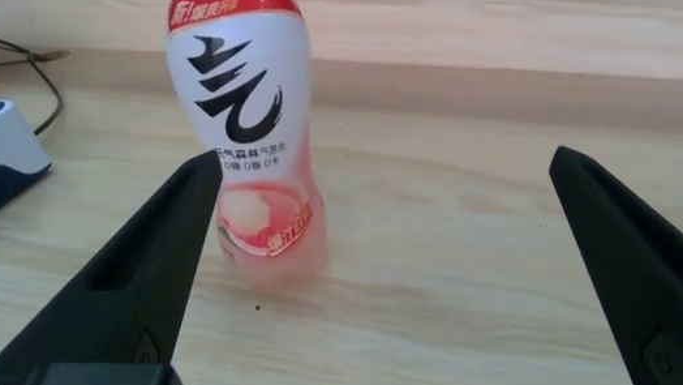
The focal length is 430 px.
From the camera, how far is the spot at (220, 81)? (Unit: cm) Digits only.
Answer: 18.0
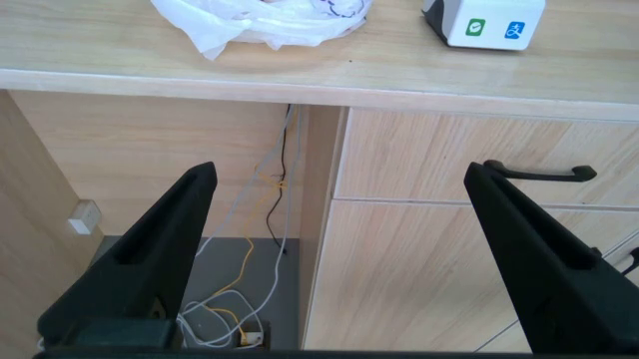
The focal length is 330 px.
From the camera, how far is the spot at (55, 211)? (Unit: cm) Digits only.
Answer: 102.4
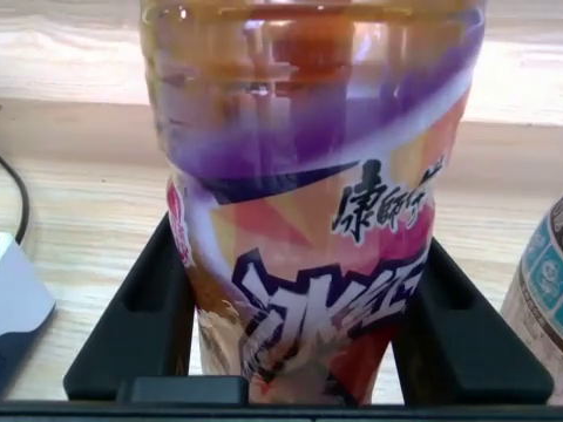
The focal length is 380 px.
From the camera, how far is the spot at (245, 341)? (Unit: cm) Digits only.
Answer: 8.4
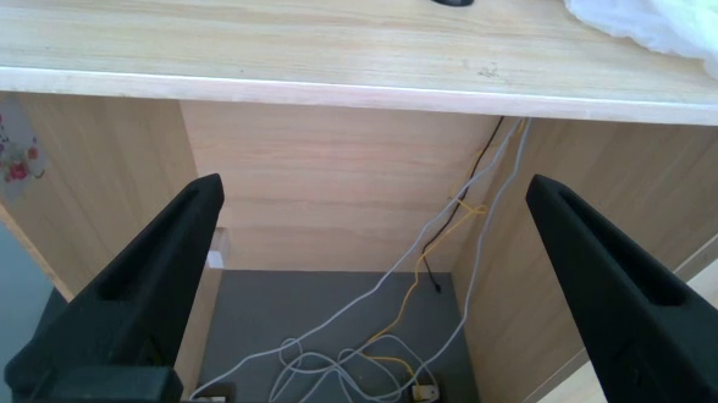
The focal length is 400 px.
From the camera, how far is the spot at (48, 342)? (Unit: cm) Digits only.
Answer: 7.2
